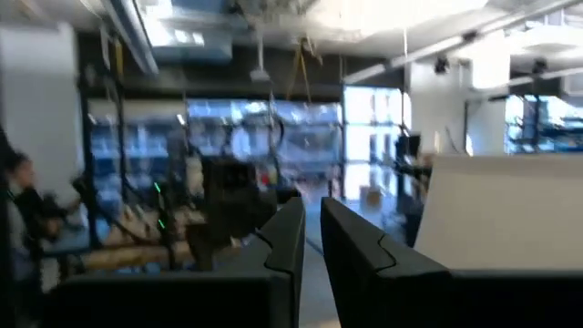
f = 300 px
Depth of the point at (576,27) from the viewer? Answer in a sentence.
From the viewpoint of this photo, the point at (576,27) is 367 centimeters away.
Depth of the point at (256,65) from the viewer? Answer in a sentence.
From the viewpoint of this photo, the point at (256,65) is 437 centimeters away.
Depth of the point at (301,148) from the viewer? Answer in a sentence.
From the viewpoint of this photo, the point at (301,148) is 476 centimeters away.
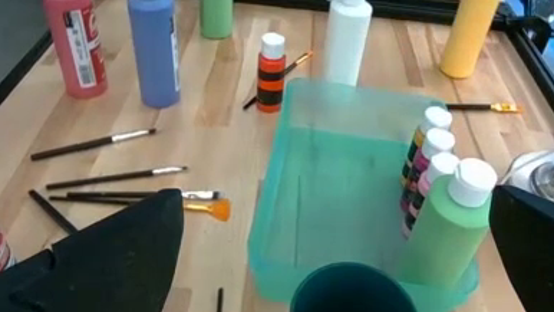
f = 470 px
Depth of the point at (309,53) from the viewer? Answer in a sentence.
From the viewpoint of this photo, the point at (309,53) is 70 centimeters away.
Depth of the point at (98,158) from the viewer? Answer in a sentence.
From the viewpoint of this photo, the point at (98,158) is 52 centimeters away.
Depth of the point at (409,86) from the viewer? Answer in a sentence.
From the viewpoint of this photo, the point at (409,86) is 66 centimeters away.
